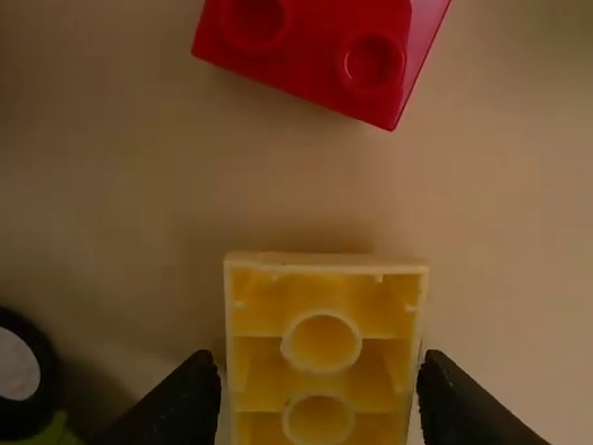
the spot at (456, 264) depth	94 mm
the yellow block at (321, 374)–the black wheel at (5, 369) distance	59 mm
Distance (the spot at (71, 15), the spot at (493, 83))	78 mm
